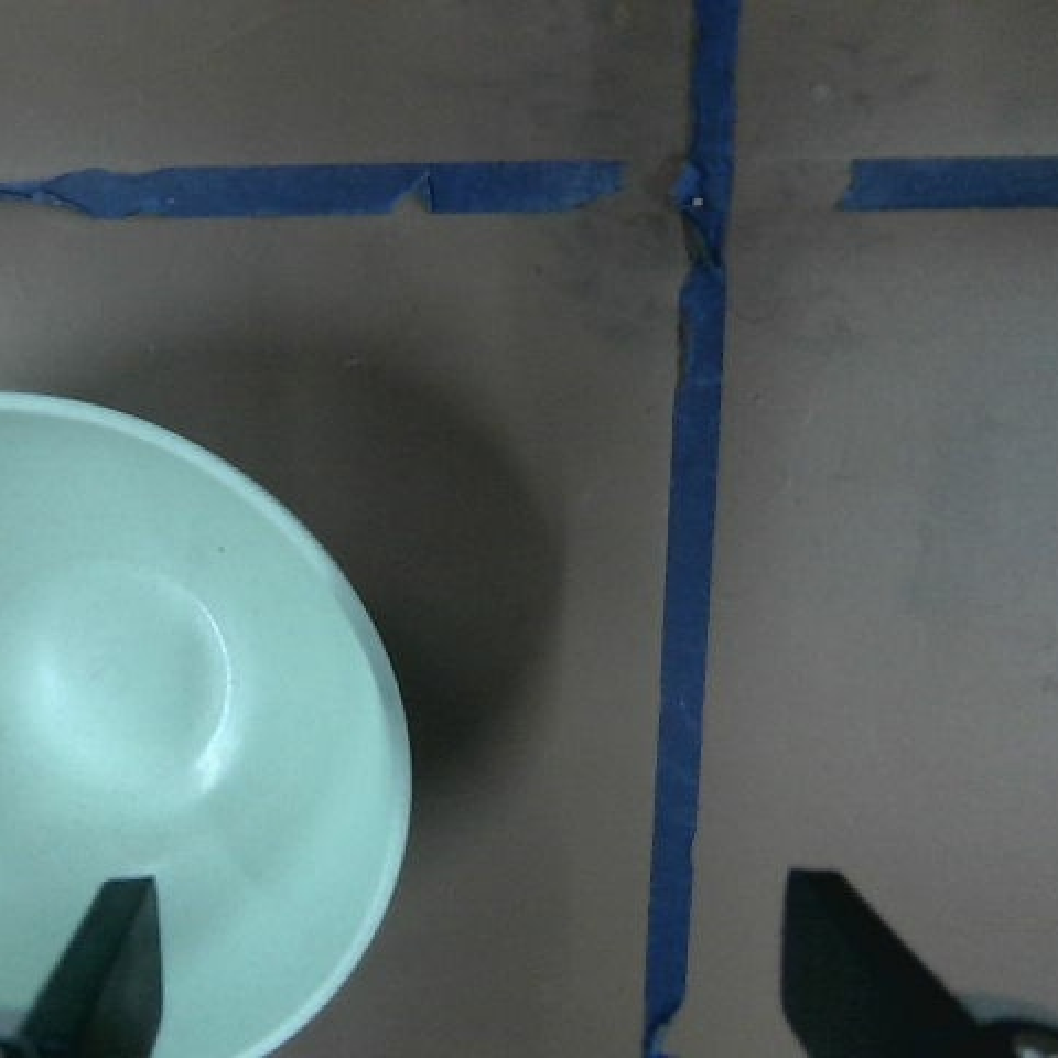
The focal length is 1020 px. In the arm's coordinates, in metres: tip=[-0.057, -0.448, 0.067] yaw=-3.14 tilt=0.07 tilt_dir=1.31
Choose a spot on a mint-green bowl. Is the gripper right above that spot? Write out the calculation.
Mint-green bowl: at (12, 704)
Going straight down, the gripper lands at: (450, 734)
Offset right in the picture ≈ -0.098 m
Offset up in the picture ≈ 0.009 m
Picture right, in the arm's axes = (cos(yaw), sin(yaw)) = (cos(-3.14), sin(-3.14)) = (-1.000, -0.002)
Picture up, in the arm's axes = (-sin(yaw), cos(yaw)) = (0.002, -1.000)
Move = offset right × picture right + offset up × picture up = -0.098 × (-1.000, -0.002) + 0.009 × (0.002, -1.000) = (0.098, -0.009) m
Target = tip + move = (-0.057, -0.448) + (0.098, -0.009) = (0.041, -0.457) m
Length of the move = √(0.098² + (-0.009)²) = 0.098 m
Lined up (within 0.02 m)? 0.098 ≥ 0.02, so no
